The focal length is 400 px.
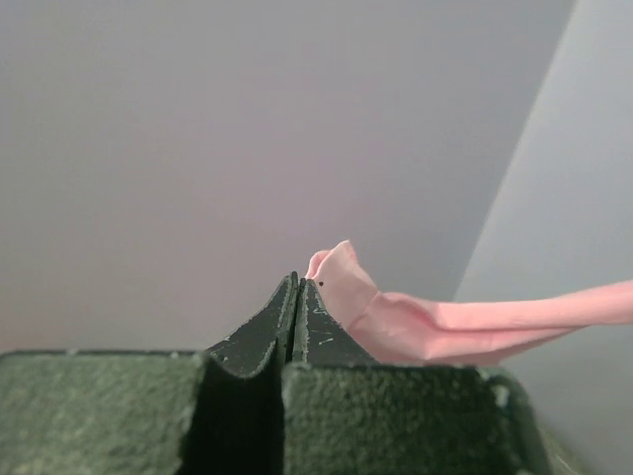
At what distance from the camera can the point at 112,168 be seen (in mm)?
519

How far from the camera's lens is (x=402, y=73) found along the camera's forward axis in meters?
0.645

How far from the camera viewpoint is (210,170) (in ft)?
1.908

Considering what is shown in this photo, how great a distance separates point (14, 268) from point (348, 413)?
641 mm

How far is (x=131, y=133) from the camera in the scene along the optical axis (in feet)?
1.669

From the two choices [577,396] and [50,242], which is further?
[577,396]

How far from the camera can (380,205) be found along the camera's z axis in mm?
773

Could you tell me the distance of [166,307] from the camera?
666mm

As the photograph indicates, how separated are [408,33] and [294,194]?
310 millimetres

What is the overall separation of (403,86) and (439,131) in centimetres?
13.4

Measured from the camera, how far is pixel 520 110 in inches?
32.01

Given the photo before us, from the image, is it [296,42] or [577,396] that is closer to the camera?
[296,42]

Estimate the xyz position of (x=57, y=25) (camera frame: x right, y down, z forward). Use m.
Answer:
(-0.280, -0.228, 0.423)

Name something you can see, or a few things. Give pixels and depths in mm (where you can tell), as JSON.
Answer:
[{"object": "pink shirt", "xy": [449, 328]}, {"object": "plain wall", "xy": [248, 126], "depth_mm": 576}]

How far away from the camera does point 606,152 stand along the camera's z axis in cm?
69.9

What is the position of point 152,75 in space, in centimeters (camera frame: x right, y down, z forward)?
(-20.3, -20.1, 48.7)

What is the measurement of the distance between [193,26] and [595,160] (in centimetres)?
71.2

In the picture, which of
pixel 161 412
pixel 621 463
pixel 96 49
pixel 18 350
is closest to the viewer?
pixel 161 412
